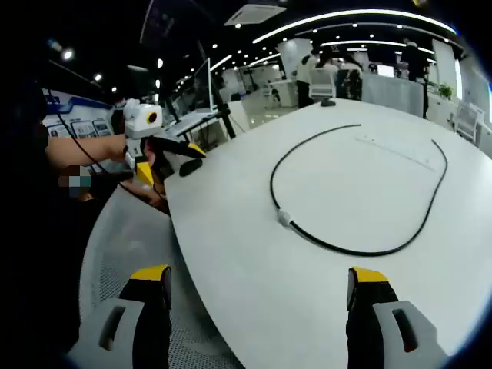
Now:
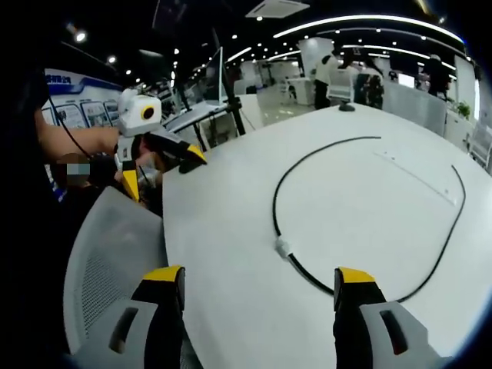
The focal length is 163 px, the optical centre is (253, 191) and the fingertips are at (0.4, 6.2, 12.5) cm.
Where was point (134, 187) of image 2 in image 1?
[148, 174]
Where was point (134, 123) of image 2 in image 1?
[140, 127]
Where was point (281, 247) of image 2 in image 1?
[282, 217]
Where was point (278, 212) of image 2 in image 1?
[276, 192]
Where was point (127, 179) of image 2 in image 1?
[142, 169]
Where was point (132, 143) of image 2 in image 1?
[140, 144]
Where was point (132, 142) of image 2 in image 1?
[139, 143]
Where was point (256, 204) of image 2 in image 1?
[255, 189]
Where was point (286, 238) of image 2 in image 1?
[285, 210]
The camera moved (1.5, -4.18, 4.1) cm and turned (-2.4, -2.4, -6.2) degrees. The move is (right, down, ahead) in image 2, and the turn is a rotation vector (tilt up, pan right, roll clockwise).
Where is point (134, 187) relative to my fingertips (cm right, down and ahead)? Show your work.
In image 1: (148, 174)
Lens distortion: too large to triangulate
Depth by eye ~ 17.1 cm
Right of the camera ~ -15.5 cm
Down from the camera ~ -0.5 cm
From the fingertips = (right, down, depth) - fingertips = (-15.5, -0.5, 17.1) - (0.4, 6.2, 12.5) = (-15.9, -6.7, 4.6) cm
Would closing now pinch that exact spot? no
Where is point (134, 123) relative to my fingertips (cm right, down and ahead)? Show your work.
In image 1: (140, 127)
Lens distortion: too large to triangulate
Depth by eye ~ 19.3 cm
Right of the camera ~ -19.1 cm
Down from the camera ~ -10.9 cm
From the fingertips = (right, down, depth) - fingertips = (-19.1, -10.9, 19.3) - (0.4, 6.2, 12.5) = (-19.5, -17.1, 6.8) cm
Would closing now pinch that exact spot? no
